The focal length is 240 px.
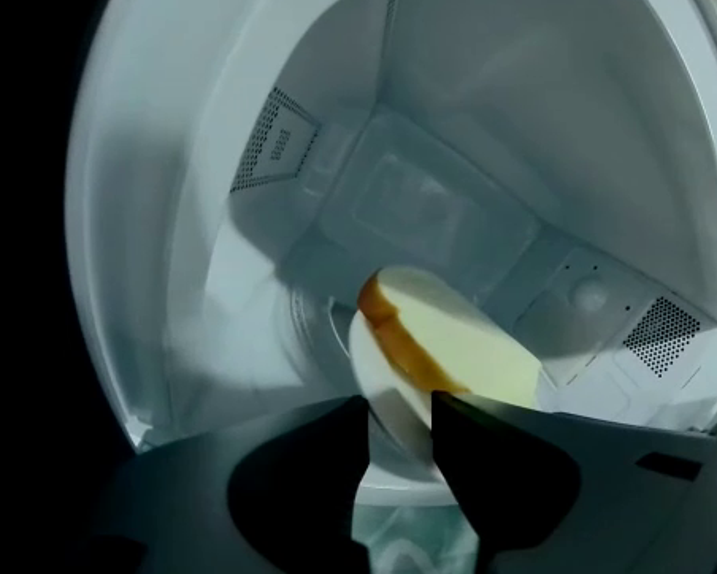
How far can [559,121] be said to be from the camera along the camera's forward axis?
3.74 inches

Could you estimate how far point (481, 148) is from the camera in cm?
19.6

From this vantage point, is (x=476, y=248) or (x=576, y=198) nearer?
(x=576, y=198)

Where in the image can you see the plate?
[368, 357]

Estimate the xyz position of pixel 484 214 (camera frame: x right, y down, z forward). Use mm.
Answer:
(166, -98, 282)

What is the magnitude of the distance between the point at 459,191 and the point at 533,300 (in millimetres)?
171

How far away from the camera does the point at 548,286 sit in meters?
0.237

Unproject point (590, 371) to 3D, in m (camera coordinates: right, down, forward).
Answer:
(0.211, 0.082, 0.153)

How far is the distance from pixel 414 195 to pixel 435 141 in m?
0.069

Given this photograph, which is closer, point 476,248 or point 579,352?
point 579,352

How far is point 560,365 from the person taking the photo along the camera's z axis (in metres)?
0.185

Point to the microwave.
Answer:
(522, 88)

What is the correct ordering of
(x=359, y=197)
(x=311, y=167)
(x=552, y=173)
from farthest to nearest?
(x=359, y=197), (x=311, y=167), (x=552, y=173)

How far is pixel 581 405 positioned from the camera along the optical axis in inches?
5.89

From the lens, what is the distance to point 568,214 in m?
0.193

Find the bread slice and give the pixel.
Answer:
(459, 341)

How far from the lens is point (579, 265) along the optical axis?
20.1 centimetres

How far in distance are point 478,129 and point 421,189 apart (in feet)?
0.367

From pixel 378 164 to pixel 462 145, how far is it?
98mm

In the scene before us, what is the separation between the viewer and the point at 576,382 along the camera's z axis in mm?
162
